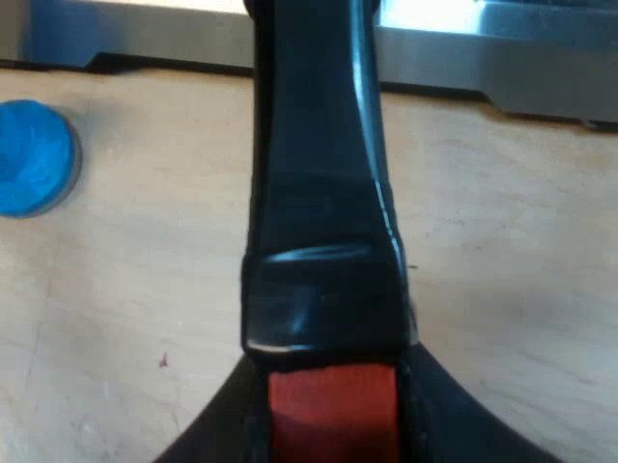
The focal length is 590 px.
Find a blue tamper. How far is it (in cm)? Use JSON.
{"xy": [33, 158], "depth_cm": 23.8}
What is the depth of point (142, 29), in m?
0.223
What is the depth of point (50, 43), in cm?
23.9
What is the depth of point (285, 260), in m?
0.088
